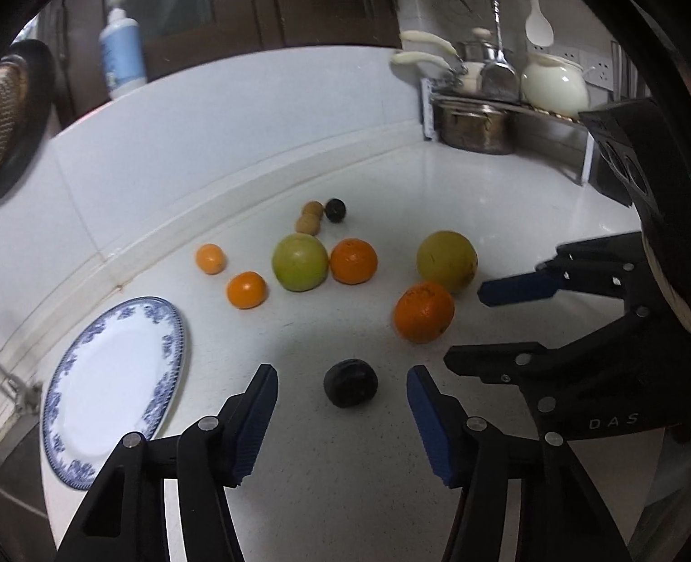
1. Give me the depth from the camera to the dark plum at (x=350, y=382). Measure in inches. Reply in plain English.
About 5.6 in from the camera.
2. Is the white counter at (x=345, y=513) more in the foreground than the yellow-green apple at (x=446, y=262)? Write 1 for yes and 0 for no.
1
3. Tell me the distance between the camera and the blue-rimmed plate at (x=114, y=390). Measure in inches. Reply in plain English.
That's 6.6 in.
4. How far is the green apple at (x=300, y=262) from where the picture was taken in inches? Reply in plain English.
The camera is 8.6 in from the green apple at (x=300, y=262).
